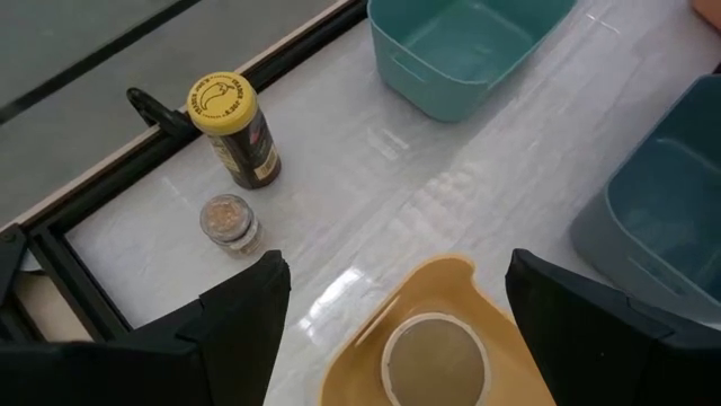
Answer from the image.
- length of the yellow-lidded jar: 108 millimeters.
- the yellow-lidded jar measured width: 46 millimeters.
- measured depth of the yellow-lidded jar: 264 millimeters.
